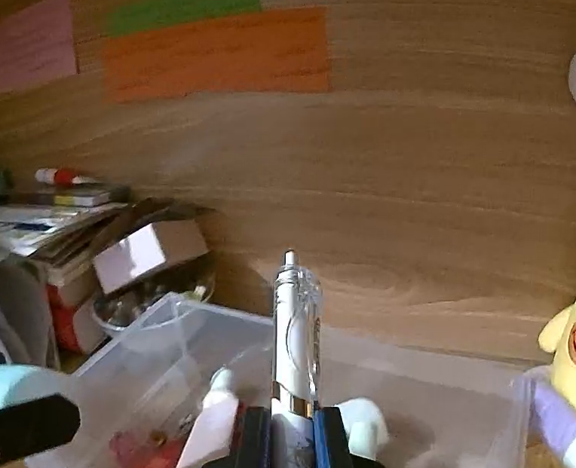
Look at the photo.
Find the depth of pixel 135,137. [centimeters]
40.6 cm.

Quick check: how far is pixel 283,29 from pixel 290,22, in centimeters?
0.7 cm.

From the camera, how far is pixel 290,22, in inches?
12.6 in.

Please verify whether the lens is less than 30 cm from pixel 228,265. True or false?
False.

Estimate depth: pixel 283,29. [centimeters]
32.3 cm.

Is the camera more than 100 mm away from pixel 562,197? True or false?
True.

